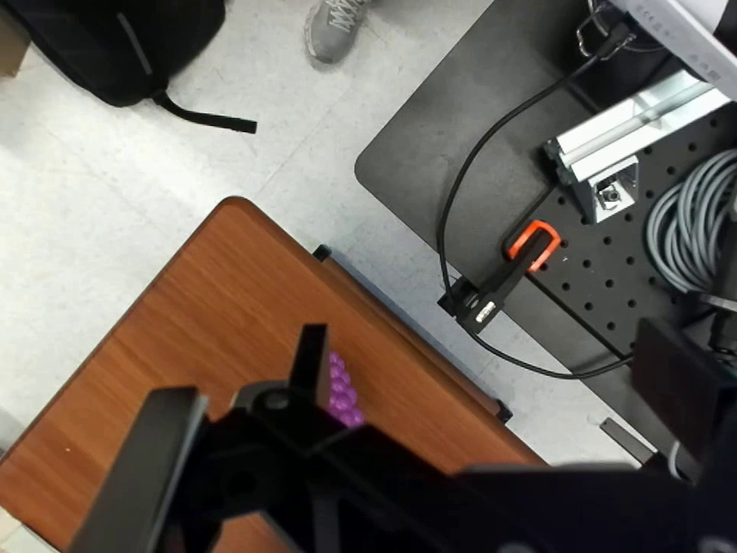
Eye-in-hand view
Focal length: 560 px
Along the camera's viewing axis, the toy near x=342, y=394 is 0.43 m out.
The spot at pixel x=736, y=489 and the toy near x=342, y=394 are 0.36 m apart.
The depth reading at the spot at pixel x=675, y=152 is 0.46 m.
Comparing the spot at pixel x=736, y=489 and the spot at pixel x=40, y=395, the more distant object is the spot at pixel x=40, y=395.
